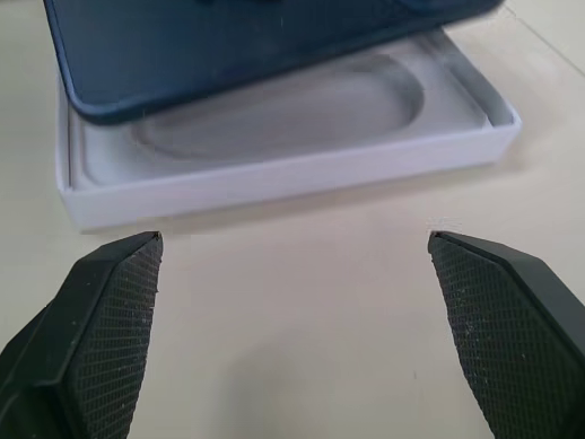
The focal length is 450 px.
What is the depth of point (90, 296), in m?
0.067
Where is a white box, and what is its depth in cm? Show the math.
Position in the image: (404, 108)
Opposite edges: (56, 162), (495, 90)
Apparent span = √((495 − 56)² + (162 − 90)²) = 445 px
Physical span ≈ 19.5 cm
Depth = focal length × physical span ÷ apparent span = 450 × 19.5 ÷ 445 = 19.7 cm
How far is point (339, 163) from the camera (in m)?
0.177
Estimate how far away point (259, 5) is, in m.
0.163
